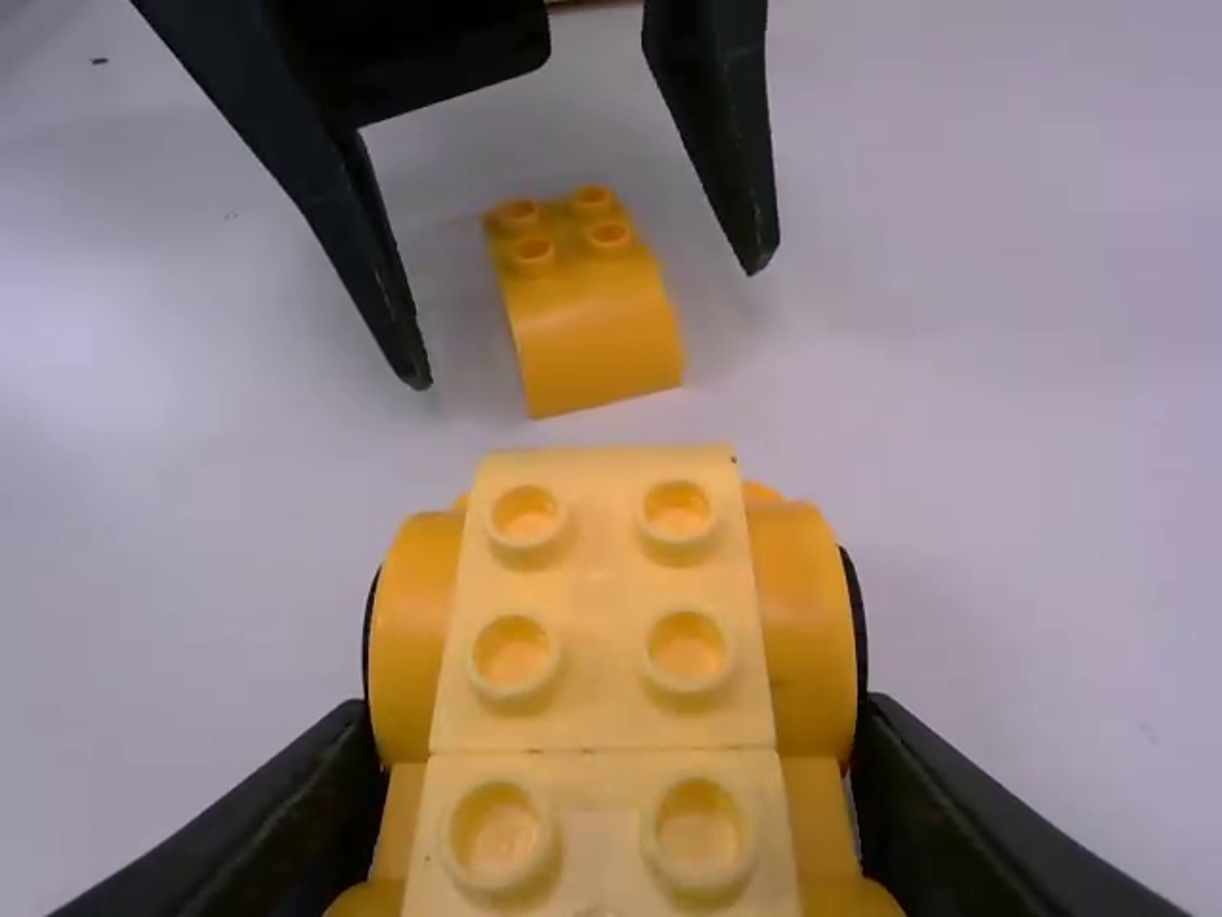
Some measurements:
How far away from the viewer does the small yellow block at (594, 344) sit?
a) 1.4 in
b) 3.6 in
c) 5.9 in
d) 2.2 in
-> c
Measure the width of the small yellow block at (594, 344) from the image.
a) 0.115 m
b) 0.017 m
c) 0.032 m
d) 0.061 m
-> c
